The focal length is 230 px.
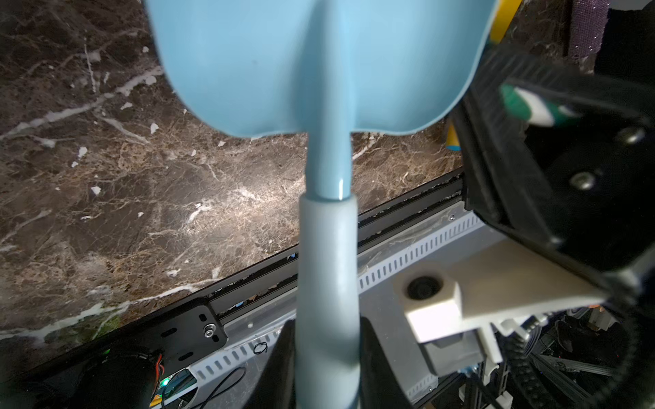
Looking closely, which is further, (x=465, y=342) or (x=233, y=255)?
(x=233, y=255)

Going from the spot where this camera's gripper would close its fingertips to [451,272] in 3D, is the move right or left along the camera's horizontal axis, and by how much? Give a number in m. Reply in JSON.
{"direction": "right", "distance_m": 0.077}

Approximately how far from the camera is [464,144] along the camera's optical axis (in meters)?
0.117

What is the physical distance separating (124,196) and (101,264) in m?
0.067

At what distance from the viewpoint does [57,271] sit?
0.203 m

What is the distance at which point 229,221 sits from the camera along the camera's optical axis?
251mm

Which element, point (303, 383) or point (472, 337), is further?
point (472, 337)

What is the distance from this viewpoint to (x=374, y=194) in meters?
0.319

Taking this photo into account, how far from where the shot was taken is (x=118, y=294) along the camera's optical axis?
0.229 metres

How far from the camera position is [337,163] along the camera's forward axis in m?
0.064

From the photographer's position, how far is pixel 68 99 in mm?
174

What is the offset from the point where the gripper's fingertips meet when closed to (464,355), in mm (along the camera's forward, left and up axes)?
(22, -73, -25)

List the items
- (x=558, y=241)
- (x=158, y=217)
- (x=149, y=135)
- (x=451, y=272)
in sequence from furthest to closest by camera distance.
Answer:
1. (x=158, y=217)
2. (x=149, y=135)
3. (x=451, y=272)
4. (x=558, y=241)

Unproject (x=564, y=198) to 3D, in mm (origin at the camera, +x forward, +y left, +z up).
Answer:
(94, -99, 0)

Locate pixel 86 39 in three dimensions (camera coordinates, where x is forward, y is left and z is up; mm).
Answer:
(168, 173, 110)

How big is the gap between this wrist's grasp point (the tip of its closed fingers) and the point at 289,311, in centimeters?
24.5

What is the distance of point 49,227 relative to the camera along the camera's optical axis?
192 mm

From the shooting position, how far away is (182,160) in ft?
0.707

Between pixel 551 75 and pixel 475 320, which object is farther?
pixel 475 320

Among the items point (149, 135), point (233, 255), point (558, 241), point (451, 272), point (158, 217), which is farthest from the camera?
point (233, 255)

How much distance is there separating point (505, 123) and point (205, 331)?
32.6 centimetres

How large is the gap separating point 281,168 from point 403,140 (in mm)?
170

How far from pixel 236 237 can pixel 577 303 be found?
0.859ft

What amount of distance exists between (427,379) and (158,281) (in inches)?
24.32

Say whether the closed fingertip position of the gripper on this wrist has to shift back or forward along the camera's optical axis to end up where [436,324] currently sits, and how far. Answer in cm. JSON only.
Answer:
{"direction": "forward", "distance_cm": 1.9}

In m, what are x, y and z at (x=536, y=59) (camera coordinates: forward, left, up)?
(0.090, -0.084, 0.051)

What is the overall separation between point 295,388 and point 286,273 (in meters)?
0.232
